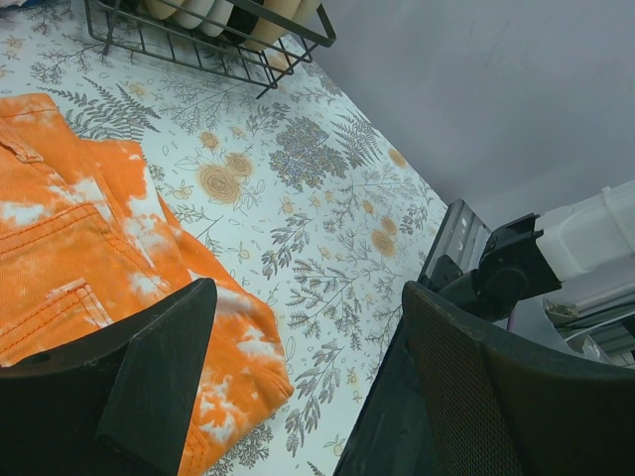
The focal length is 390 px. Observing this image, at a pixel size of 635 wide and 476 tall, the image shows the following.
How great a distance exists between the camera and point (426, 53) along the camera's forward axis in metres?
0.61

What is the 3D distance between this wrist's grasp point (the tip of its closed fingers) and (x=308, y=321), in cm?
20.8

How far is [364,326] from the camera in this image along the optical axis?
391mm

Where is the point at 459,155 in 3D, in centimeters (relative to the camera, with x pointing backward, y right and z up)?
(-66.1, 25.6, 14.7)

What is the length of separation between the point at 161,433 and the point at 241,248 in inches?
10.03

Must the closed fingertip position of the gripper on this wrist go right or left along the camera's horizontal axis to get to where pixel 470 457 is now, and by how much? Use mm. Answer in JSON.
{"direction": "right", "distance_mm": 36}

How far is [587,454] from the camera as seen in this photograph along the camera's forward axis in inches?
2.07

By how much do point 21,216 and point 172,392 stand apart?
0.566ft

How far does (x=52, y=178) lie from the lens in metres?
0.23

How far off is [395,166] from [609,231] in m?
0.33

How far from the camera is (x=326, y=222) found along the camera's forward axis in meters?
0.44

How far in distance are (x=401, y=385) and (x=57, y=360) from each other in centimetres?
35.9

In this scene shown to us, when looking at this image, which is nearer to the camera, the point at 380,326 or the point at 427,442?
the point at 427,442

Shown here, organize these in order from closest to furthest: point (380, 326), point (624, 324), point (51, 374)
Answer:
point (51, 374)
point (380, 326)
point (624, 324)

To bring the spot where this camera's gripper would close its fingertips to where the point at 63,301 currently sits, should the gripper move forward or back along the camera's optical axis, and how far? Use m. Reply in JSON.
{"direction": "forward", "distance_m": 0.062}

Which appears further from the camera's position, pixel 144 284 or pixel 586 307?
pixel 586 307

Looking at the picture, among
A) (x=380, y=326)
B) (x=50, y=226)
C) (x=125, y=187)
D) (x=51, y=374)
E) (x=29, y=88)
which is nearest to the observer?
(x=51, y=374)

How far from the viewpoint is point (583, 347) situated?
67.5 cm

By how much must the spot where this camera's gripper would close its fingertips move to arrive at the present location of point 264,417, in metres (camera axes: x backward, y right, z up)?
(-0.109, -0.029, -0.100)

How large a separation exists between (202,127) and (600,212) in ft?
1.26

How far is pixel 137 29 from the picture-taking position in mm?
417

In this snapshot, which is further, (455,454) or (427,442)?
(427,442)

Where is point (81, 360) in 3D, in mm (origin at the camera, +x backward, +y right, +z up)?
(-73, -43, -23)

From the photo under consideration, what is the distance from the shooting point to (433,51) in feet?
1.98

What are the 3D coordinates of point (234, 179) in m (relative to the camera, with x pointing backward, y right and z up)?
(-0.389, -0.075, 0.061)

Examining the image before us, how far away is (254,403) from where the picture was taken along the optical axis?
9.80 inches

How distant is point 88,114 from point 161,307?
286 millimetres
